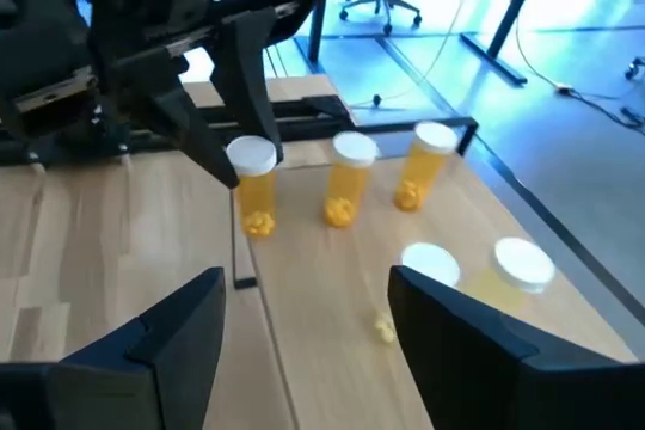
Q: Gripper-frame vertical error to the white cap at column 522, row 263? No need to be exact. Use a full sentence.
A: In the gripper's own frame, the vertical correction needed to align with the white cap at column 522, row 263 is 3 cm down.
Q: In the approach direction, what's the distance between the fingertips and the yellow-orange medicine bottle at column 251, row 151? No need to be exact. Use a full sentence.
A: The approach depth from the fingertips to the yellow-orange medicine bottle at column 251, row 151 is about 13 cm.
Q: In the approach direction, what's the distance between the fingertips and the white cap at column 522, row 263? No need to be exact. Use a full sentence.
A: The approach depth from the fingertips to the white cap at column 522, row 263 is about 6 cm.
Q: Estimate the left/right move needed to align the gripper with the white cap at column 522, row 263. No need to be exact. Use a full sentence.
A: For the fingers to line up with the white cap at column 522, row 263, the hand should shift 10 cm to the right.
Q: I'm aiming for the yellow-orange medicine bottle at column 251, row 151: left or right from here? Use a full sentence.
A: Horizontally, the yellow-orange medicine bottle at column 251, row 151 is offset from the gripper to the left.
